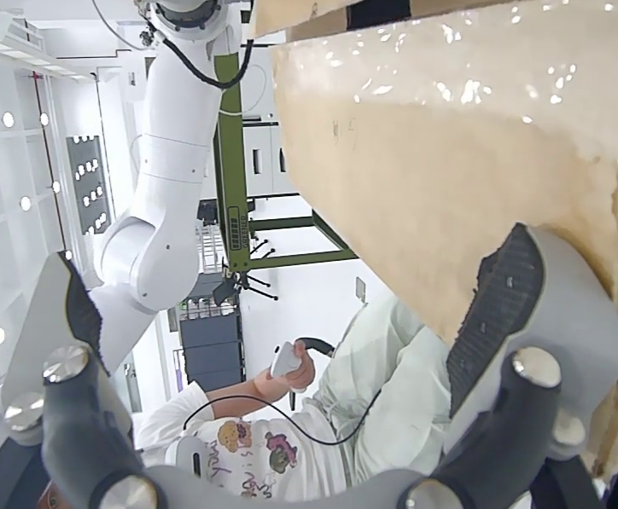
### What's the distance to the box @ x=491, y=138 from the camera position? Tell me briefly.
Roughly 11.0 centimeters from the viewpoint.

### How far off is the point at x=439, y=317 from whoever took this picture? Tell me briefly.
It's about 15.5 centimeters away.

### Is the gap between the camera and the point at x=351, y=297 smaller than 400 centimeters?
Yes.

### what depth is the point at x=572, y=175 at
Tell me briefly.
Roughly 9.0 centimeters.

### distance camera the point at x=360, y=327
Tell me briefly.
Somewhere near 87.4 centimeters.

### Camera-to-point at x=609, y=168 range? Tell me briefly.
Maybe 8.1 centimeters.

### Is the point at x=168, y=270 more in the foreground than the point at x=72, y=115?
Yes.

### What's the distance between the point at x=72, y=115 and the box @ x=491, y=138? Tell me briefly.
roughly 777.2 centimeters

